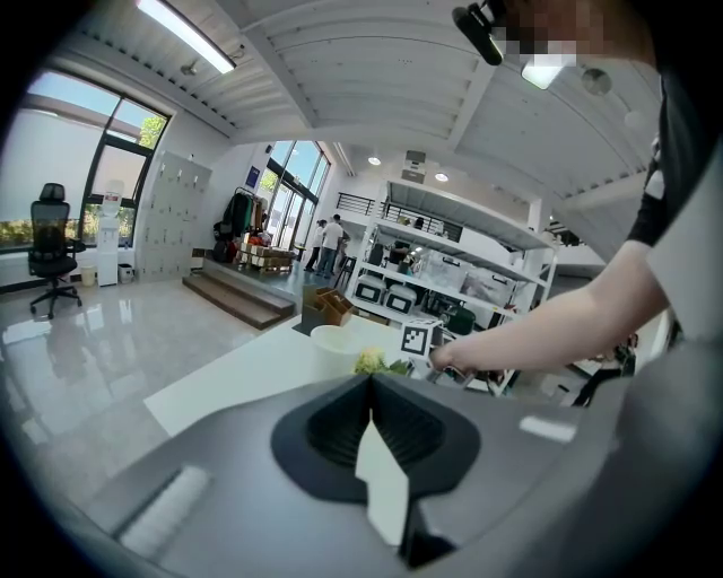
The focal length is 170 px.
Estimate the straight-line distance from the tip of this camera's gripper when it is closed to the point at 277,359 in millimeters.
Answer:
365

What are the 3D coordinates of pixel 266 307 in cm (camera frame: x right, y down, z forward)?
(-131.5, 23.8, 205.7)

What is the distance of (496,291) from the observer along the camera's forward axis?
1.397 meters

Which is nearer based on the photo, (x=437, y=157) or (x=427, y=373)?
(x=427, y=373)

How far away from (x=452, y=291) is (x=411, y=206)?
1127mm

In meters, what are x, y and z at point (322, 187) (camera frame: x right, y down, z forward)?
(-1.636, -3.866, 5.800)

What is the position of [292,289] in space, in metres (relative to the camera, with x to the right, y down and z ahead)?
(-1.142, -0.001, 2.519)

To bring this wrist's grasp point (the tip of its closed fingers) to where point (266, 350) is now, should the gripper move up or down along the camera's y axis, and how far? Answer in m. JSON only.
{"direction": "down", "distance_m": 0.103}

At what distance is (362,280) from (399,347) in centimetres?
129.7

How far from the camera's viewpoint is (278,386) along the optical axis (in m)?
0.298

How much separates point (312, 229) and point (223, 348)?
5.504 m

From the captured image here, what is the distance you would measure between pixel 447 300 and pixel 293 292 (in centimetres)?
317.4

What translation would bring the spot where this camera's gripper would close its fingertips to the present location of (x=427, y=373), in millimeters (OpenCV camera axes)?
(106, 101, 177)

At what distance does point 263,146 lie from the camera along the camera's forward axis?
277.9cm

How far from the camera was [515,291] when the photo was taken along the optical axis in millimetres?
1782

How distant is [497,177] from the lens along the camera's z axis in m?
1.614

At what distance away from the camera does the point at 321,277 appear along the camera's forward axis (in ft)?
13.328

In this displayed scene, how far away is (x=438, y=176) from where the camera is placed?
524.3 centimetres

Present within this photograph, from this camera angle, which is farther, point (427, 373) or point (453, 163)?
point (453, 163)

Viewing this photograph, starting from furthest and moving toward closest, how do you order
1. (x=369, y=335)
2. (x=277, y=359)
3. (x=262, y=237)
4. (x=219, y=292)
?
(x=262, y=237)
(x=219, y=292)
(x=369, y=335)
(x=277, y=359)

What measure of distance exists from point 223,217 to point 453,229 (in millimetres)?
7995

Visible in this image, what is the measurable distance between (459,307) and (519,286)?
103.5 cm

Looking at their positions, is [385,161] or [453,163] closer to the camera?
[453,163]

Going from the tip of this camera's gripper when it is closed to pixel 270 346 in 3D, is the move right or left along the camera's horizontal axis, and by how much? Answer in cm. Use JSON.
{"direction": "left", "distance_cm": 26.4}

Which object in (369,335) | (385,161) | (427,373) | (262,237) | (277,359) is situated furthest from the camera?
(385,161)

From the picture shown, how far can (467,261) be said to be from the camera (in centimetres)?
182.2

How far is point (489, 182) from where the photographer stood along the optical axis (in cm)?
173.1
